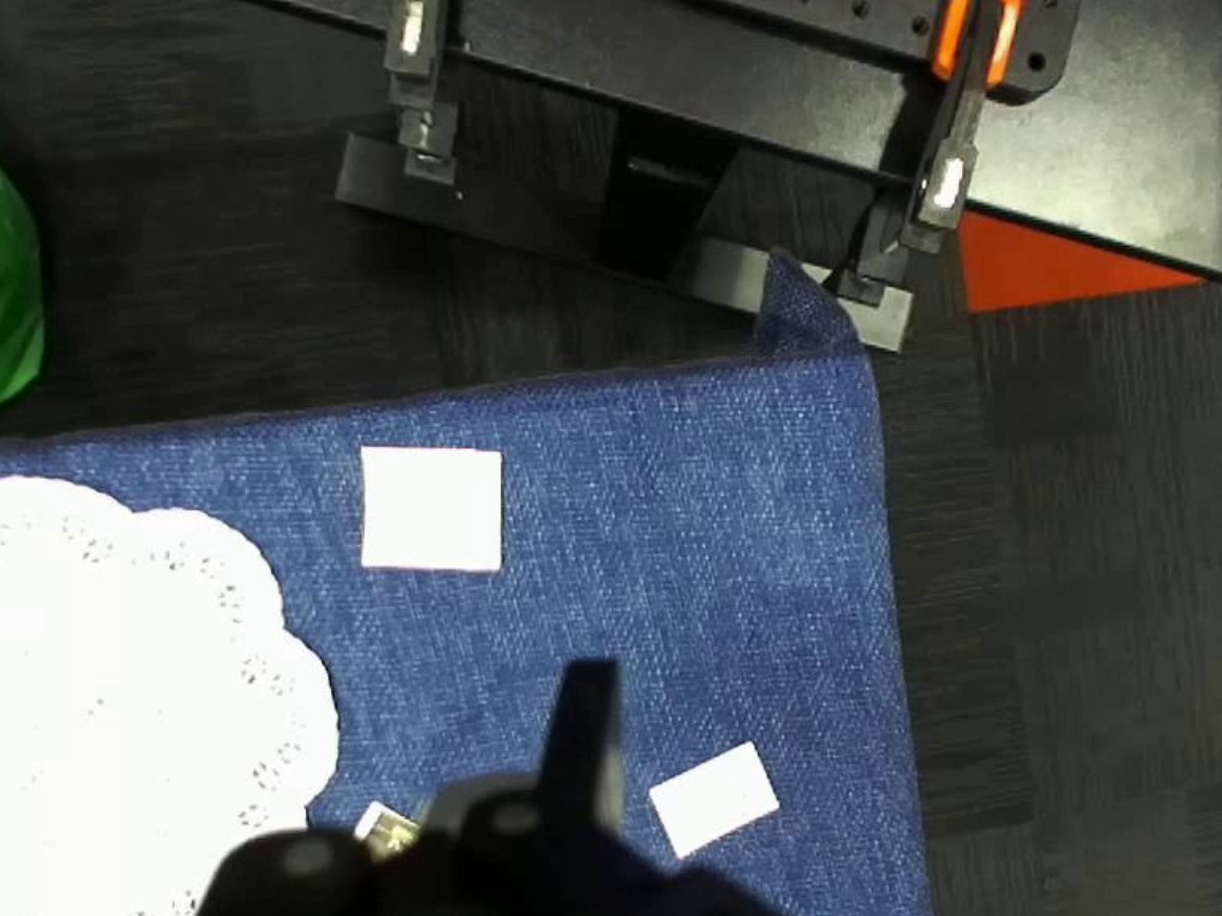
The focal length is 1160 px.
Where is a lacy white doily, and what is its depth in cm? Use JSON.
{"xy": [43, 744], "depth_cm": 53.9}
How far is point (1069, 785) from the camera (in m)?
1.437
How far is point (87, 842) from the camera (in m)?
0.545
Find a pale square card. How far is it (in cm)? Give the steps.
Position in the image: (431, 511)
Edges: (364, 508), (501, 511)
Size in pixels = √((501 - 364)² + (511 - 508)²) = 137 px
Actual size ≈ 6.5 cm
Distance from the camera = focal length · actual size / size in pixels = 1160 · 6.5 / 137 = 55.0 cm
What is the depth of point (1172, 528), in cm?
143.9
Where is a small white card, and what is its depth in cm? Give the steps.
Position in the image: (715, 799)
Edges: (662, 826), (766, 775)
Size in pixels = √((766 - 662)² + (826 - 775)²) = 116 px
Actual size ≈ 5.8 cm
Distance from the camera = focal length · actual size / size in pixels = 1160 · 5.8 / 116 = 58.0 cm
